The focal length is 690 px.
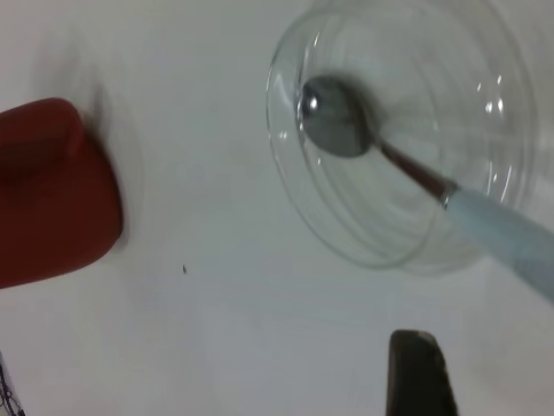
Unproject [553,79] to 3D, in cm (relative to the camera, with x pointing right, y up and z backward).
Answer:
(6.4, 3.0, -16.0)

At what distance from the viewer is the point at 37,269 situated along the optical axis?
39.4 centimetres

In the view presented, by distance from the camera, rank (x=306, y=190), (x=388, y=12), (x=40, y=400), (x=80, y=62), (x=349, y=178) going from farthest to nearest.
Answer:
(x=40, y=400)
(x=80, y=62)
(x=306, y=190)
(x=349, y=178)
(x=388, y=12)

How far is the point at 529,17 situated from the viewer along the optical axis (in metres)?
0.161

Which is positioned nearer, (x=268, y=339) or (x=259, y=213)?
(x=259, y=213)

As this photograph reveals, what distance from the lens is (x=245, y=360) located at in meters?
0.338

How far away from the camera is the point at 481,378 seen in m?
0.210

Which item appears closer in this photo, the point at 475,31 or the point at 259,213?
the point at 475,31

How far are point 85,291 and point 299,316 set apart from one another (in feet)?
0.936

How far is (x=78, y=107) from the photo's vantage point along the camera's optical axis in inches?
16.67

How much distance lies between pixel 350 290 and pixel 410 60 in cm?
9.1

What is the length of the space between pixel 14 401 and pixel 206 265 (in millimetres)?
1213

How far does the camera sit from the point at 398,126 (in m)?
0.207

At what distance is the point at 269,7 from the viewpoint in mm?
240

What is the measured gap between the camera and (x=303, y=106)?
0.232m

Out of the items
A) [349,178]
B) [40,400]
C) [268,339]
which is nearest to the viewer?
[349,178]

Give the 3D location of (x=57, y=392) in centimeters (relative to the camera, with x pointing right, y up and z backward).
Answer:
(-21.7, -18.2, -70.4)

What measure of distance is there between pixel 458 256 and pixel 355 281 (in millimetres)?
52

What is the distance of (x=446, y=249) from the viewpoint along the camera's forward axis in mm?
205

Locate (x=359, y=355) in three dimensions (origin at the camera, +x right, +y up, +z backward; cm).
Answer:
(3.1, -5.4, -25.8)

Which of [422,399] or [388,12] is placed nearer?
[422,399]

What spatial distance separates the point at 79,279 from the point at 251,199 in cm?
28.4

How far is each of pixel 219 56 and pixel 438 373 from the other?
0.639 feet
